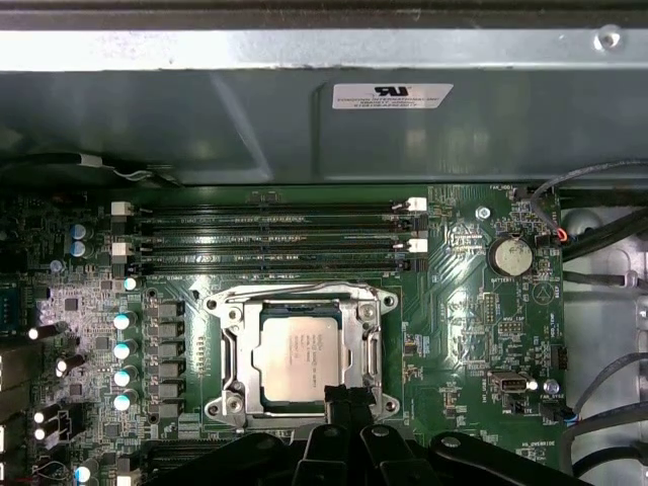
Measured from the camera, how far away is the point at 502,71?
6.9 centimetres

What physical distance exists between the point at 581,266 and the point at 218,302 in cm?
20.9

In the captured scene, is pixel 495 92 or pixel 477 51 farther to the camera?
pixel 495 92

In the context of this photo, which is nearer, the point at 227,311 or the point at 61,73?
the point at 61,73

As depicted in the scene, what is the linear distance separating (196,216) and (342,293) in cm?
8.7

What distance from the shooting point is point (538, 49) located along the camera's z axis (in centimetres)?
6.8

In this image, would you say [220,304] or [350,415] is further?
[220,304]

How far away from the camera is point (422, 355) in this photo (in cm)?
21.4

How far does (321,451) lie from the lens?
0.326 ft

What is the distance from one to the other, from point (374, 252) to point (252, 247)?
0.06m

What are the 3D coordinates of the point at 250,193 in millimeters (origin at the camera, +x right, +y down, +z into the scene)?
(-39, -29, 214)

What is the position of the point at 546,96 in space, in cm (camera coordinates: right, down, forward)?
(5.9, -4.0, 10.5)

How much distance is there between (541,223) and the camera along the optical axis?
21.7 centimetres

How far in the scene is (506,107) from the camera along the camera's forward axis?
0.11 meters

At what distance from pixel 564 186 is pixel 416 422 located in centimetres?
15.7

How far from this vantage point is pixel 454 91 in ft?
0.34

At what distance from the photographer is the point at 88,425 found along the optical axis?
20.9 cm
